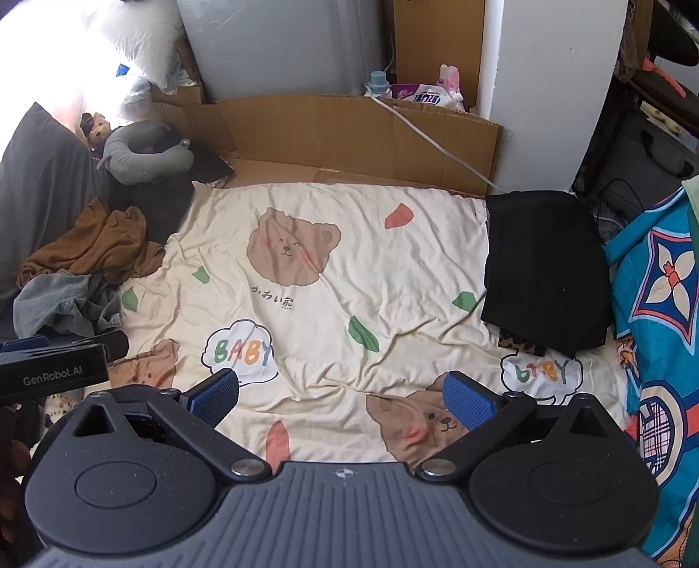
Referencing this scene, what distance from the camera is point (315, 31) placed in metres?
0.560

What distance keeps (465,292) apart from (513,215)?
190mm

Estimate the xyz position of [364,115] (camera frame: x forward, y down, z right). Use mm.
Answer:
(668, -418, 41)

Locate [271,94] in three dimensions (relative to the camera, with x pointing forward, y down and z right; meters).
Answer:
(0.733, -0.541, -0.199)

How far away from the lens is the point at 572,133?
0.503 meters

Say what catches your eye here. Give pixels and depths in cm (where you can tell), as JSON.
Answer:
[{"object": "grey-blue garment", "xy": [57, 303]}, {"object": "bear sheet", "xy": [349, 271], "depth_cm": 65.6}, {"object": "bright blue patterned cloth", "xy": [659, 306]}, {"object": "black garment", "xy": [544, 266], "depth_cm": 52.1}, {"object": "brown garment", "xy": [94, 244], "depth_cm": 63.8}]

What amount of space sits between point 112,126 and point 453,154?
101.4 cm

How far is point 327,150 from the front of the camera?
0.811 m

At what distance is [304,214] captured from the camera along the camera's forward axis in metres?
0.750

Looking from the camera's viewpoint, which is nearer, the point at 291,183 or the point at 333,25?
the point at 333,25

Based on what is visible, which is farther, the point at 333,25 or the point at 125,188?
the point at 125,188

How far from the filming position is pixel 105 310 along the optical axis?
596 mm

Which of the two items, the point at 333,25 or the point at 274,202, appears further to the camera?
the point at 274,202

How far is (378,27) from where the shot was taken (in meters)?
0.672

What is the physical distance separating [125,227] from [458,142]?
0.842 metres

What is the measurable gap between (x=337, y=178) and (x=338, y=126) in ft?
0.494

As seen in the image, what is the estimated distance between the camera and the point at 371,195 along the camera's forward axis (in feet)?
2.498

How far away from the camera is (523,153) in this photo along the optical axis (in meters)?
0.599
